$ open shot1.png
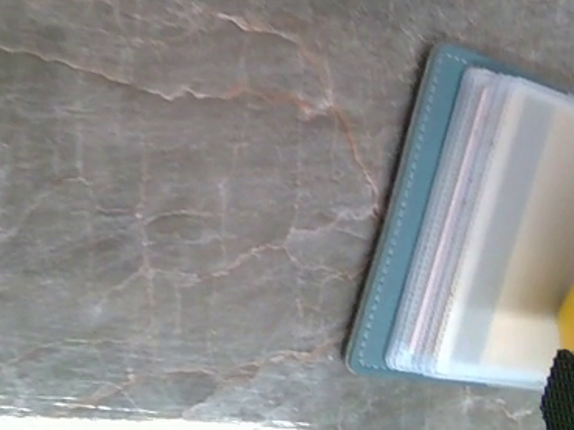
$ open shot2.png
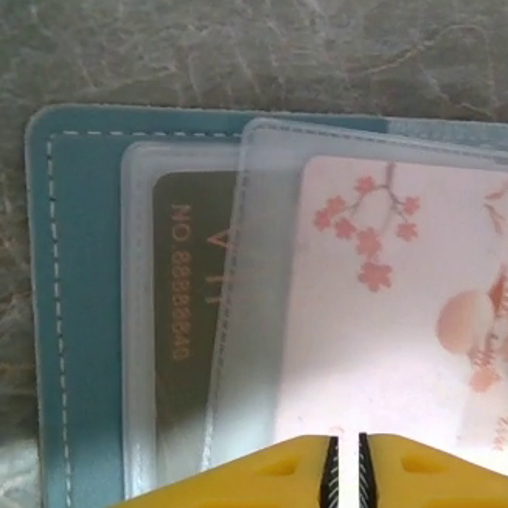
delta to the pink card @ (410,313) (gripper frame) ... right by 1.2 cm / up by 0.9 cm / forward by 2.9 cm
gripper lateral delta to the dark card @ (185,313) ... left by 2.7 cm
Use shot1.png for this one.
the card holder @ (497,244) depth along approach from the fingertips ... 9.2 cm
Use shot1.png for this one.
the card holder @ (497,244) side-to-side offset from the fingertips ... right by 7.9 cm
